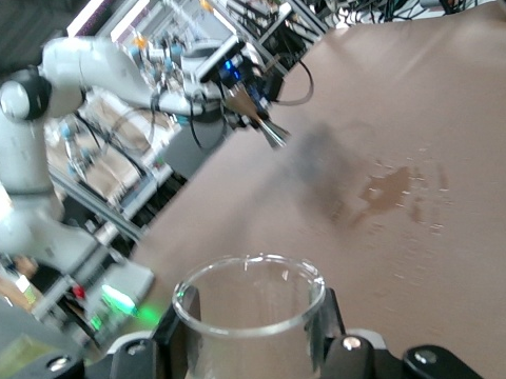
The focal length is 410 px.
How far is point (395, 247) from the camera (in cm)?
46.1
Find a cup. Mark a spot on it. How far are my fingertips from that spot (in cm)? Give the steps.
Where the fingertips would meet: pixel (256, 306), depth ≈ 16.4 cm
Cup: pixel (255, 335), depth ≈ 12.1 cm
Forward = object depth − fingertip depth = 12.1 − 16.4 = -4.3 cm
Right of the fingertips ≈ 0.3 cm
Down from the fingertips ≈ -0.7 cm
Straight-line distance = √(forward² + right² + down²) = √((-4.3)² + 0.3² + (-0.7)²) = 4.4 cm
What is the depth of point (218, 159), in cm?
159.4
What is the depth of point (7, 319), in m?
1.691
